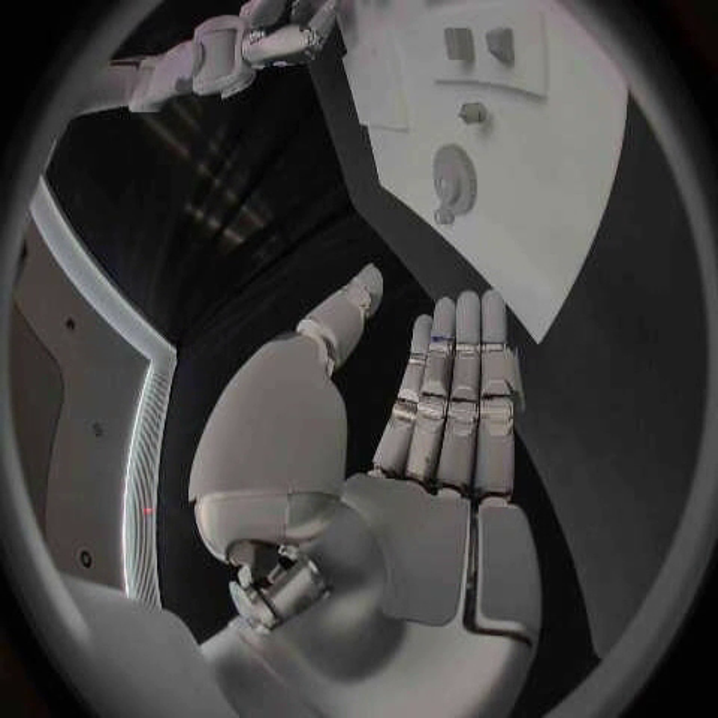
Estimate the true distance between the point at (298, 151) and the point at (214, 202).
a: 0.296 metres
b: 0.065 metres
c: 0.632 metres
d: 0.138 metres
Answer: c: 0.632 metres
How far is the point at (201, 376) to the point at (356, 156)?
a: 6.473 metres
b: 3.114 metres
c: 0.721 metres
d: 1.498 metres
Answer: d: 1.498 metres
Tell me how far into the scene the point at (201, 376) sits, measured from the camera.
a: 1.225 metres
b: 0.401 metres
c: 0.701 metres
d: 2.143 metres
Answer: a: 1.225 metres
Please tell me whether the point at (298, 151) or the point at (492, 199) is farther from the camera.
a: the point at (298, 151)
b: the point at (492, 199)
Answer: a: the point at (298, 151)
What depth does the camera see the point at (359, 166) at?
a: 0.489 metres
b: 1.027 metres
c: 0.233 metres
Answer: a: 0.489 metres
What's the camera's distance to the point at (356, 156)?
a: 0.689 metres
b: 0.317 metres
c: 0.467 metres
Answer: c: 0.467 metres
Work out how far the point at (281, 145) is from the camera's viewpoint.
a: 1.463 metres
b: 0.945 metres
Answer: b: 0.945 metres
